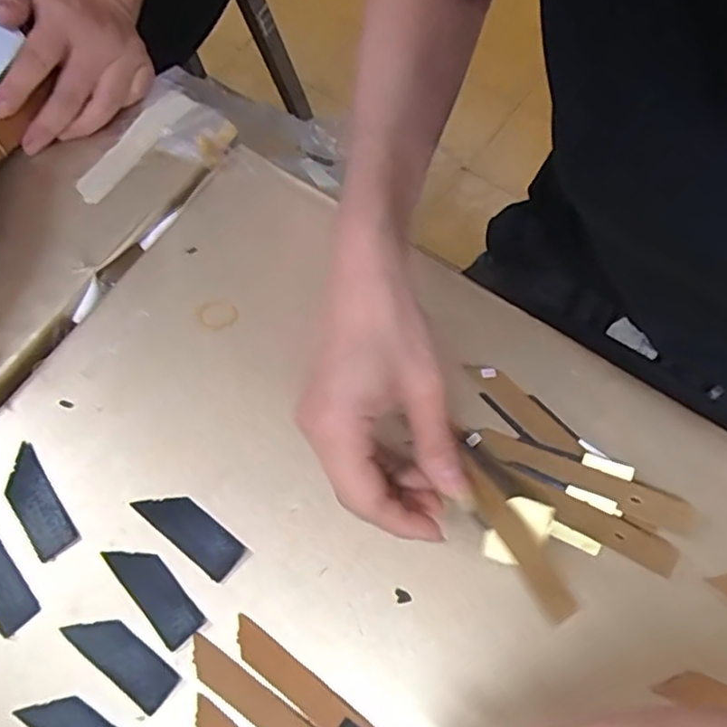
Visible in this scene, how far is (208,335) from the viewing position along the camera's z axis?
403mm

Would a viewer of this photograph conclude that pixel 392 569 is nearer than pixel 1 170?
Yes

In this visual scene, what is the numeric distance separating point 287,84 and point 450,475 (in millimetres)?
925

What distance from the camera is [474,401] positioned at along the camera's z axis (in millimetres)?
372

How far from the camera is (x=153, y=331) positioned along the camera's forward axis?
1.331 feet

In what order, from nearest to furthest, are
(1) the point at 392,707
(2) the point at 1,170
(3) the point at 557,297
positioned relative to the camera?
(1) the point at 392,707
(3) the point at 557,297
(2) the point at 1,170

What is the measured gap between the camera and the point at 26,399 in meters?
0.400

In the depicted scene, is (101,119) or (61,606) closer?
(61,606)

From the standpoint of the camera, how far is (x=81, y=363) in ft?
1.328

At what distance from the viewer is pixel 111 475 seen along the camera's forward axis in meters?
0.377

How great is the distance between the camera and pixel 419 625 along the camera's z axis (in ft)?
1.087

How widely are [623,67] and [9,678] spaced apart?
39.9cm

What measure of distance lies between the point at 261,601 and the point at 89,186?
0.295 meters

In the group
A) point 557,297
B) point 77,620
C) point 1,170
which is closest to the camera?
point 77,620

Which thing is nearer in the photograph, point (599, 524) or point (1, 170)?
point (599, 524)

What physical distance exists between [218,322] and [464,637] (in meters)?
0.231

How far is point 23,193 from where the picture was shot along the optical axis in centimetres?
45.5

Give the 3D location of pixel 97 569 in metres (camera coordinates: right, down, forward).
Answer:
(-0.144, 0.112, 0.358)

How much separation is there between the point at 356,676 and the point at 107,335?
24.8cm

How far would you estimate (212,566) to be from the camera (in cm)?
35.2

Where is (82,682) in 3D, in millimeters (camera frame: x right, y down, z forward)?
(-143, 163, 335)

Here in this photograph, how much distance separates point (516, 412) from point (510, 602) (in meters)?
0.103

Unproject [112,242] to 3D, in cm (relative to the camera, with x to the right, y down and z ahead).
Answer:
(-16.1, -7.8, 43.1)
